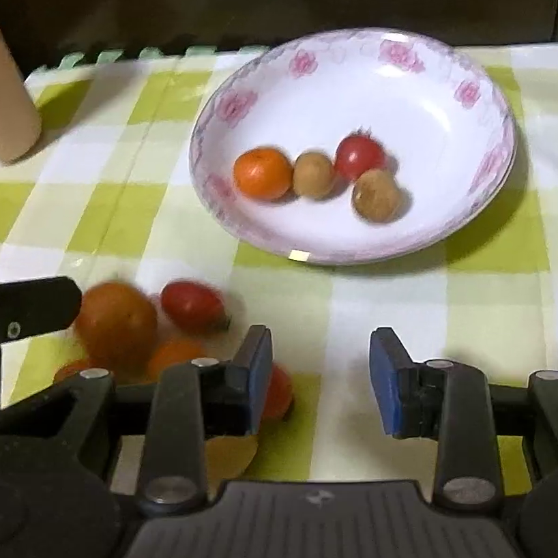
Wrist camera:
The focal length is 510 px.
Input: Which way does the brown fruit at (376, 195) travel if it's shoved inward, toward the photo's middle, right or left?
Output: left
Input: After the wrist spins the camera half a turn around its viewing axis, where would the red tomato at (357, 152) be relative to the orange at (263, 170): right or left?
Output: left
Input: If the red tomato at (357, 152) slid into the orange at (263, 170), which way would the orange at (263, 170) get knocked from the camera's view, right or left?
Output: left
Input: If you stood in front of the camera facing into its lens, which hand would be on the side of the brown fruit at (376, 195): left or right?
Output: left
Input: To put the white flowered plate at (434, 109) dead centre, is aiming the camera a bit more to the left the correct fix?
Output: no
